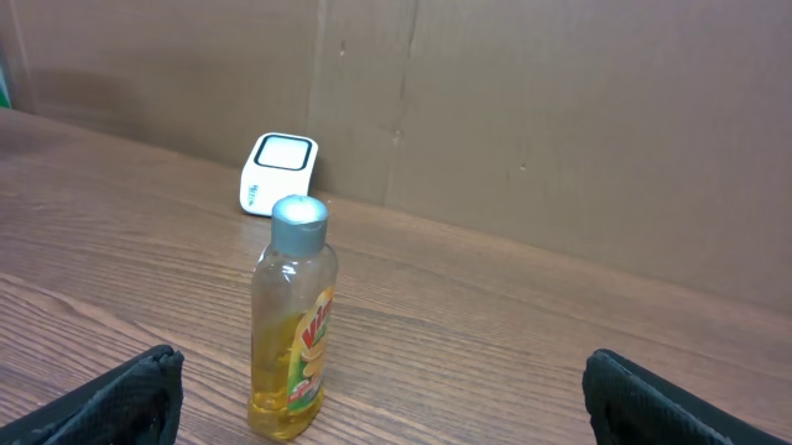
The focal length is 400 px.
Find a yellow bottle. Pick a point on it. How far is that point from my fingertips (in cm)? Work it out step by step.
Where the fingertips would meet: pixel (391, 368), depth ≈ 9.5 cm
Yellow bottle: pixel (298, 263), depth ≈ 22.3 cm
Forward = object depth − fingertip depth = 22.3 − 9.5 = 12.8 cm
Right of the fingertips ≈ -5.2 cm
Down from the fingertips ≈ -1.1 cm
Straight-line distance = √(forward² + right² + down²) = √(12.8² + (-5.2)² + (-1.1)²) = 13.9 cm
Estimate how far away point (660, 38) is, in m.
0.482
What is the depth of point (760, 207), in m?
0.522
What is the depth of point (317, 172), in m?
0.675
